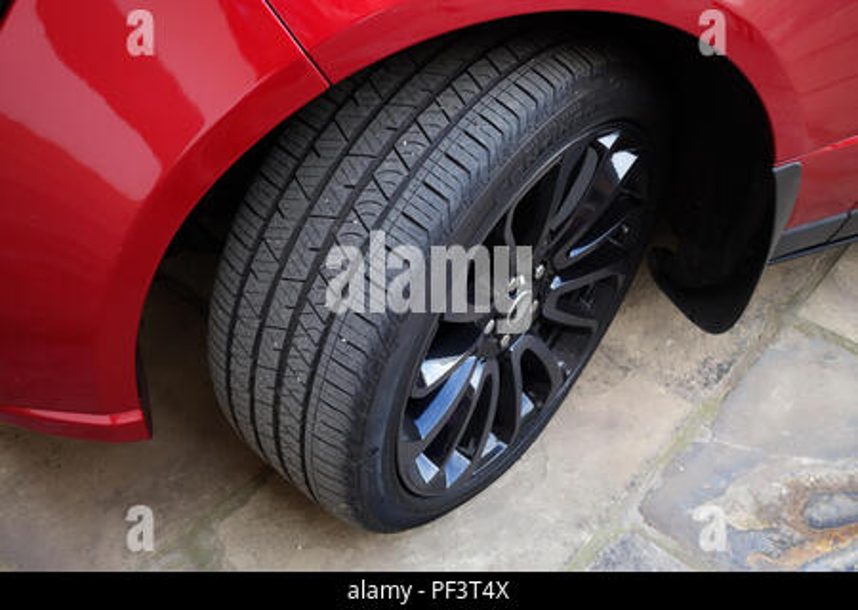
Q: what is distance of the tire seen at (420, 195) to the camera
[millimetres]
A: ~1848mm.
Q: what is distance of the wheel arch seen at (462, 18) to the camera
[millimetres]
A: ~1728mm.
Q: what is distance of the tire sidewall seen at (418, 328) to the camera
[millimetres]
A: ~1920mm.
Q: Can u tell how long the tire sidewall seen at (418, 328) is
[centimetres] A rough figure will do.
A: ~68cm.
